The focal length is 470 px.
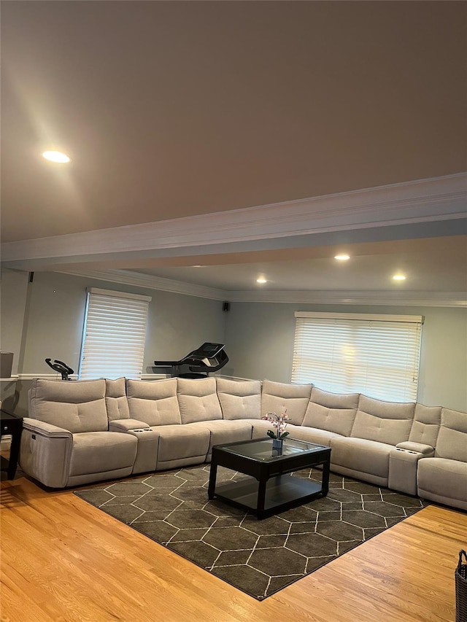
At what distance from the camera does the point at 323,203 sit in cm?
292

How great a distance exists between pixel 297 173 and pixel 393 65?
1.04 metres

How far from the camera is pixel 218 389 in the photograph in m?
7.02

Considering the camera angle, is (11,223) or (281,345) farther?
(281,345)

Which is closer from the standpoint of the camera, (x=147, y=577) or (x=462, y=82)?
(x=462, y=82)

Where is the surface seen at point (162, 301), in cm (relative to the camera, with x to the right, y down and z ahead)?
(-117, -16, 769)

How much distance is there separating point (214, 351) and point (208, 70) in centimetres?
613

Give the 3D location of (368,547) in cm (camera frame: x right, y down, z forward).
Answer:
(110, 192, 379)

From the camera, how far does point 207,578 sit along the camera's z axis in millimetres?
3096

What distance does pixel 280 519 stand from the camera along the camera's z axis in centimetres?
427

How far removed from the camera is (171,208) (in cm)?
348

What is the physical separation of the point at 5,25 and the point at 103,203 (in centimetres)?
200

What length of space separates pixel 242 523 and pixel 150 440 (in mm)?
1574

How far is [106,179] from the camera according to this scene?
9.57ft

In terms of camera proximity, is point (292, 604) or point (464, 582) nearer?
point (464, 582)

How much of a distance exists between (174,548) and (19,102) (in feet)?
10.1

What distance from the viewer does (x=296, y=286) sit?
726 cm

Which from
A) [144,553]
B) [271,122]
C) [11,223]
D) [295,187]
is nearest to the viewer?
[271,122]

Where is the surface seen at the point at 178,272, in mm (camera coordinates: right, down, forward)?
(-780, -548, 6645)

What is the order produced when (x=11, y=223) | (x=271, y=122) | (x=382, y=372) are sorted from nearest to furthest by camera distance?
(x=271, y=122)
(x=11, y=223)
(x=382, y=372)

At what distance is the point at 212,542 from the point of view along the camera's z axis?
3.66 meters

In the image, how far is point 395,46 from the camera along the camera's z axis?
1.45 metres

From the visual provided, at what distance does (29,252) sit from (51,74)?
3.99 meters
